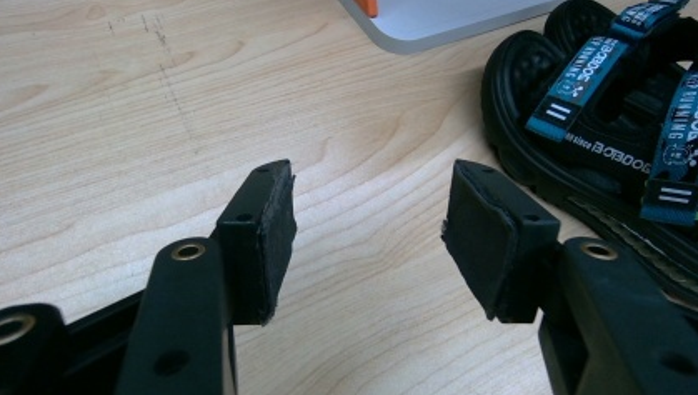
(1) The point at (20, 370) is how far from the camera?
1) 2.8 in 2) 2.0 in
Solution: 2)
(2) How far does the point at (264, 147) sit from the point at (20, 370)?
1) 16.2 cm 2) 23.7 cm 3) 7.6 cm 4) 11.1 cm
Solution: 1)
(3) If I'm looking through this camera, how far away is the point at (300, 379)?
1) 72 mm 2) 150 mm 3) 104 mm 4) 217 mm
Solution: 2)
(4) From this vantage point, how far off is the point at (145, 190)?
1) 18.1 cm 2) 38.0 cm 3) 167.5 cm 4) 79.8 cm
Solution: 1)
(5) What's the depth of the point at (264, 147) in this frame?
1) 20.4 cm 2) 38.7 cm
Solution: 1)
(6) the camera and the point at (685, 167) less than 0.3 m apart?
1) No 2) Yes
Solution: 2)
